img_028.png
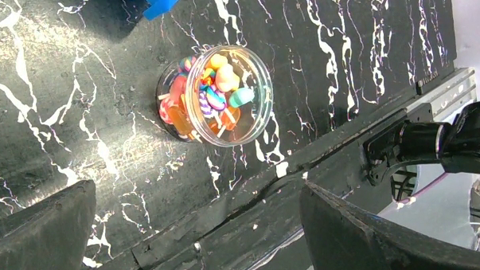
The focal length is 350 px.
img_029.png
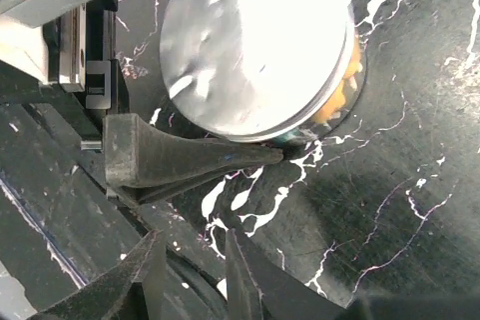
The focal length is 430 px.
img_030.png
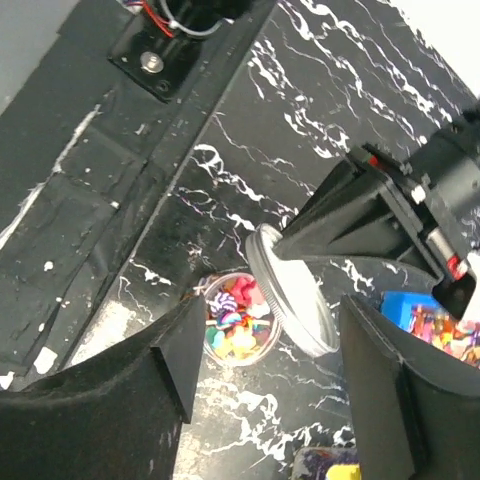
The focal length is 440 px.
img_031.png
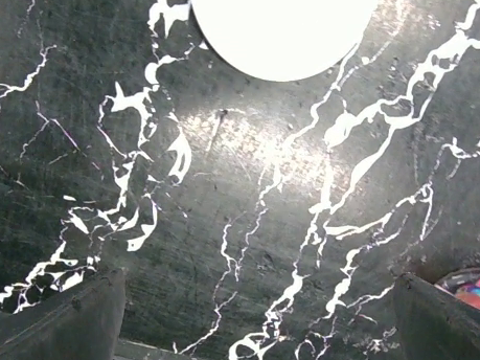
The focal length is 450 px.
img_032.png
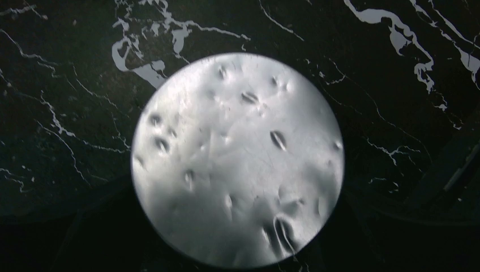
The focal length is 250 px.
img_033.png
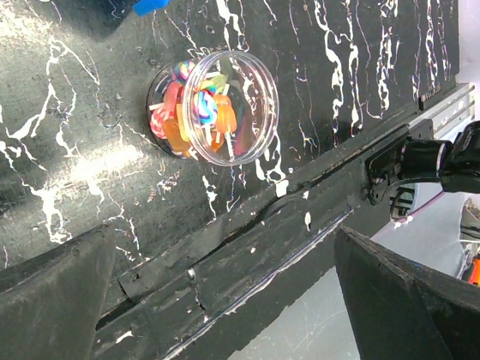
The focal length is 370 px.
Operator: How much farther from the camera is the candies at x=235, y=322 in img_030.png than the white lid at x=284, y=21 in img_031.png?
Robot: 19.5 centimeters
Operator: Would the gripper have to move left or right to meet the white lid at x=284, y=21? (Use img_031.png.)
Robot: right
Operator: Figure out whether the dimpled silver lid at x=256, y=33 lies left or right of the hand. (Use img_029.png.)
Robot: right
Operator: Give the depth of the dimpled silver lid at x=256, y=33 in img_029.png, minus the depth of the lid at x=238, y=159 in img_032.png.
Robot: 8.6 centimeters
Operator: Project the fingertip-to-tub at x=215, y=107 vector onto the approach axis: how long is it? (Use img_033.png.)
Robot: 14.3 centimeters
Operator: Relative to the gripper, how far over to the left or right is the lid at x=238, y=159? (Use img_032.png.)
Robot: right: 0.3 centimeters
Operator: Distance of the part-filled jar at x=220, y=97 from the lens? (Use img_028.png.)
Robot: 30.0 centimeters
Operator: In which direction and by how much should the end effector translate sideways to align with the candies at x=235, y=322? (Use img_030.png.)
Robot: left: 3.5 centimeters
